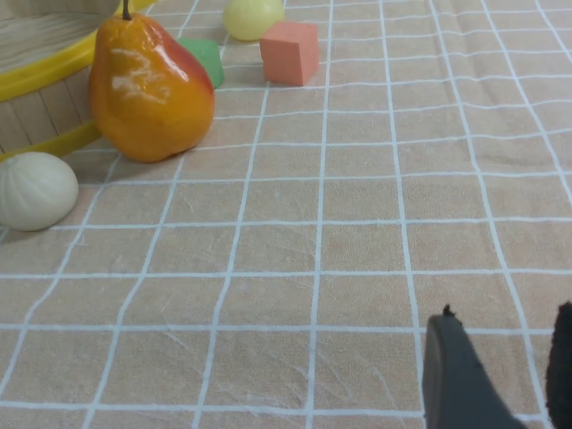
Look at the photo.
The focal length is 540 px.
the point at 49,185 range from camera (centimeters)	33.4
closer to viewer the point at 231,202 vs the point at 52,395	point at 52,395
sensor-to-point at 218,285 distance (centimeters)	29.5
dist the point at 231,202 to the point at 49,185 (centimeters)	11.1
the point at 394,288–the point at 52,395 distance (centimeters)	17.4
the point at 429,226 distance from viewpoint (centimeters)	31.0
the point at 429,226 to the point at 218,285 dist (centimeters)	12.4
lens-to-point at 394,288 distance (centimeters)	28.0
